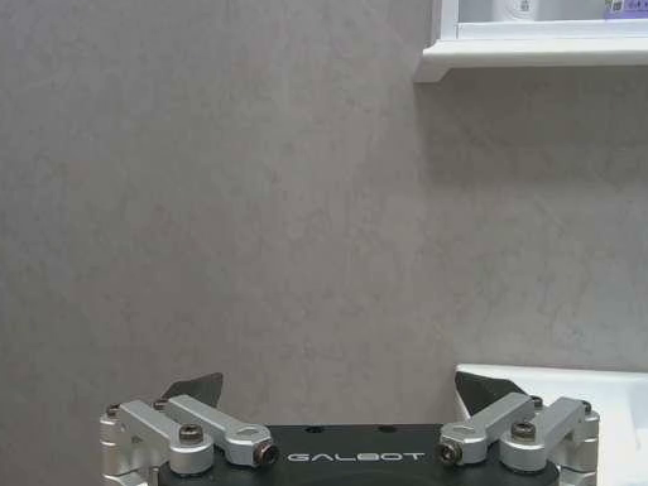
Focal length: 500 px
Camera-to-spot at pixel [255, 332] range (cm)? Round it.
In camera coordinates, the spot at pixel [255, 332] has a depth of 69 centimeters.

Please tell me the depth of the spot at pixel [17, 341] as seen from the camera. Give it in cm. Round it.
The range from the camera to the spot at pixel [17, 341] is 72 centimeters.

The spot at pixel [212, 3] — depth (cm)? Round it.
Along the camera's viewing axis, the spot at pixel [212, 3] is 63 centimeters out.

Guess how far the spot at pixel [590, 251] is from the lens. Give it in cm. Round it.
The spot at pixel [590, 251] lies at roughly 63 centimeters from the camera.

